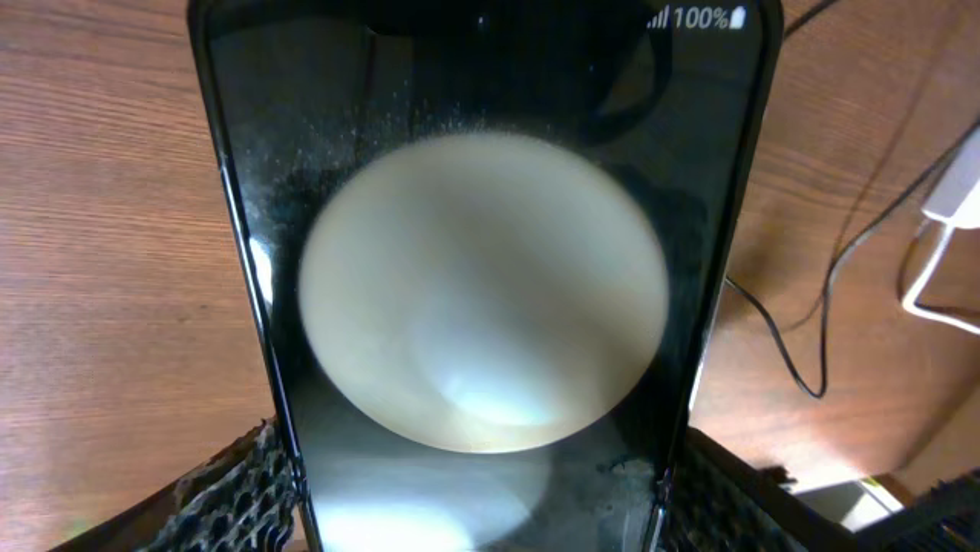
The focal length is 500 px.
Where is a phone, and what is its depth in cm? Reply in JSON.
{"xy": [628, 78], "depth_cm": 6.5}
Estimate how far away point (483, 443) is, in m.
0.088
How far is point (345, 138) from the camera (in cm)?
6.7
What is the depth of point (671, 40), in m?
0.062
